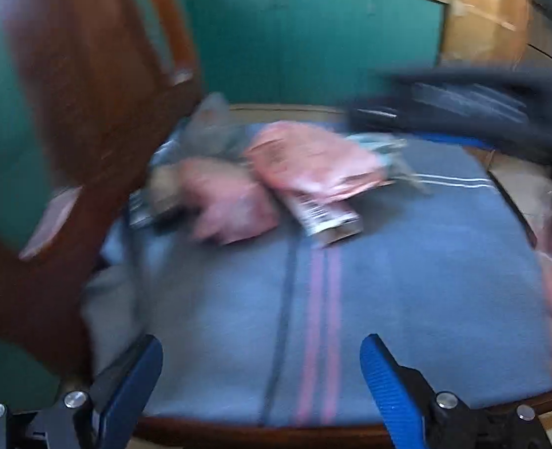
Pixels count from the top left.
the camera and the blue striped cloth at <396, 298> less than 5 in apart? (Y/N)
N.
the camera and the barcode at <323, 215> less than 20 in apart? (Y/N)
Y.
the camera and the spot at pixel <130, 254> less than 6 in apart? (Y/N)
N.
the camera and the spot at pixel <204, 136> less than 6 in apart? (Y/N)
N.
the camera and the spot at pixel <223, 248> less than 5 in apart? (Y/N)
N.
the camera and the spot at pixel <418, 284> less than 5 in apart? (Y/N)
N.
